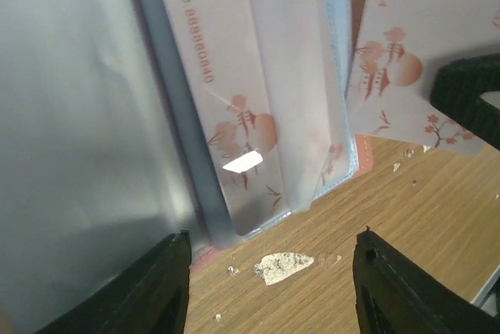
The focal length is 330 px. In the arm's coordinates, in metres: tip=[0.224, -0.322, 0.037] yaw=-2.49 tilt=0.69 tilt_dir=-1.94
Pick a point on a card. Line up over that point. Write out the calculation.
Card: at (445, 2)
Where the gripper would land: (241, 234)
Error right in the picture ≈ 0.058 m
Error up in the picture ≈ 0.074 m
Picture right, in the arm's axes = (cos(yaw), sin(yaw)) = (cos(-2.49), sin(-2.49)) = (-0.795, -0.606)
Picture up, in the arm's axes = (-sin(yaw), cos(yaw)) = (0.606, -0.795)
Move = error right × picture right + error up × picture up = 0.058 × (-0.795, -0.606) + 0.074 × (0.606, -0.795) = (-0.001, -0.094) m
Target = tip + move = (0.224, -0.322) + (-0.001, -0.094) = (0.223, -0.416) m
Distance to move = √((-0.001)² + (-0.094)²) = 0.094 m
Already lined up (within 0.02 m)? 0.094 ≥ 0.02, so no
